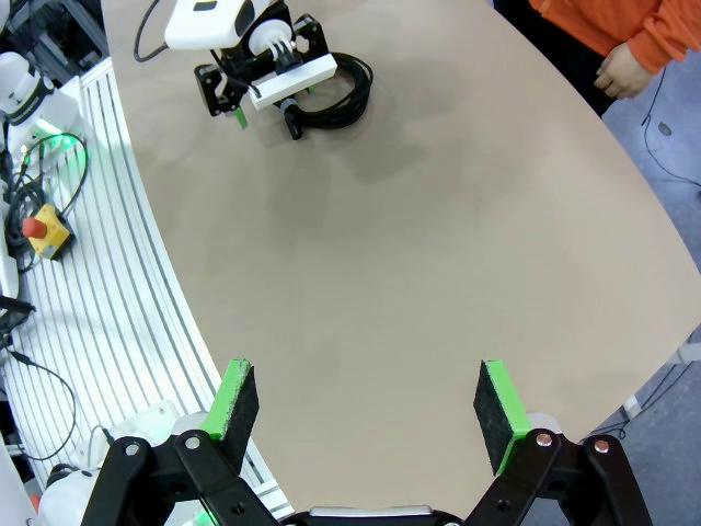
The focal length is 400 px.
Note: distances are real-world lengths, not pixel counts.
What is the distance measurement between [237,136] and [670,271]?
602mm

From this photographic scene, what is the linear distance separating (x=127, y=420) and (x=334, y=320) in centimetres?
41.4

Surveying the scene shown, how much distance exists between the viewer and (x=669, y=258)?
409 millimetres

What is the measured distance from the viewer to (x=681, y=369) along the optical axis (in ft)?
3.76

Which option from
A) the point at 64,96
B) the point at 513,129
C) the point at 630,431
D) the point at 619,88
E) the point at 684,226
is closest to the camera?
the point at 513,129

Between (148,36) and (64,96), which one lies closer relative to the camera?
(148,36)

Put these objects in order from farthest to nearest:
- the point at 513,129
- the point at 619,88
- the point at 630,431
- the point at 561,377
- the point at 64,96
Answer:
the point at 630,431 → the point at 64,96 → the point at 619,88 → the point at 513,129 → the point at 561,377

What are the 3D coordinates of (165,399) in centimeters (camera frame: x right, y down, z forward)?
(-29.6, 20.2, 56.3)

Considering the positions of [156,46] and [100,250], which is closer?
[156,46]

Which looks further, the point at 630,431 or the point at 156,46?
the point at 630,431

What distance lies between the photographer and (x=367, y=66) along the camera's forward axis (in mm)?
481

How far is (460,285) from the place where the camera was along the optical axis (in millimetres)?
424

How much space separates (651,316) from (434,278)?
287 mm

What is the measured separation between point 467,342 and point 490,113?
293mm

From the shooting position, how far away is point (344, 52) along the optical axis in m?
0.51

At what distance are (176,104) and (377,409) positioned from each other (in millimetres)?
498

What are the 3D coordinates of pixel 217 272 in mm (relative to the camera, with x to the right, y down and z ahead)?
(-158, 1, 449)

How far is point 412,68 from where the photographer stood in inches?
19.54

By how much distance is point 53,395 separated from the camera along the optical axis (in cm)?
58.1

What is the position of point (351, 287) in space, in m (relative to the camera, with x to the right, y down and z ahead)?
(-0.002, 0.017, 0.433)

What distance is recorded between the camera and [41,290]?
0.63 metres

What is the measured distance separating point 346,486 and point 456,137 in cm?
42.4

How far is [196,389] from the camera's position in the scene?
564mm
